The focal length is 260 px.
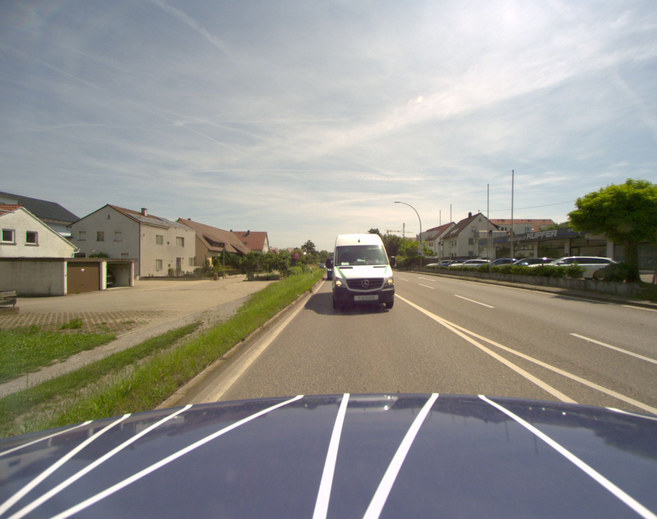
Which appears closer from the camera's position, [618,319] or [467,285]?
[618,319]

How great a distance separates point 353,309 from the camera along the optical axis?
8.78 metres

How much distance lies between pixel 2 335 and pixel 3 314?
4.47 metres

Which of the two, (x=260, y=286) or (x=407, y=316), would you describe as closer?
(x=407, y=316)

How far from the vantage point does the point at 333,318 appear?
7675 mm

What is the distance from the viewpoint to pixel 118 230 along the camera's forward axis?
34844 millimetres

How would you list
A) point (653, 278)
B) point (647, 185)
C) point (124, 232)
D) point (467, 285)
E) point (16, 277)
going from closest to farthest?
1. point (653, 278)
2. point (647, 185)
3. point (467, 285)
4. point (16, 277)
5. point (124, 232)

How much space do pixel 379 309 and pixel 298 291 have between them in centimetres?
498

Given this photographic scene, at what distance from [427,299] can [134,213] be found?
4144cm

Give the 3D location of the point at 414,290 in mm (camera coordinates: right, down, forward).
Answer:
(4756, 1693, 13977)

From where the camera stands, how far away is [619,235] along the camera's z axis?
30.3 feet

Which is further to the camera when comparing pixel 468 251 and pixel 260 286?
pixel 468 251

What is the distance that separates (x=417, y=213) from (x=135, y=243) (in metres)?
36.6

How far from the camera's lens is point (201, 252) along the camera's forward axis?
5106 cm

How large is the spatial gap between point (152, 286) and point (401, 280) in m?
24.1

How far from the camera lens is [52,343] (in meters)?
7.11

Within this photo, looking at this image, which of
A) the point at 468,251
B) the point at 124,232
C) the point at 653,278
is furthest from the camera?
the point at 468,251

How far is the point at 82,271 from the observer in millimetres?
20148

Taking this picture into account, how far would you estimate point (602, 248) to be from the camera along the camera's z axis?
104ft

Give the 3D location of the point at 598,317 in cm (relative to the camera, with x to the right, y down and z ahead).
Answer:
(728, 157, 651)

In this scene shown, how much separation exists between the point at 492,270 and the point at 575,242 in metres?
14.7

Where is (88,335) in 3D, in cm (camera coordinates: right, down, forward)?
(-708, 226, 836)

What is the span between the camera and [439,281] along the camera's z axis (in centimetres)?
1859
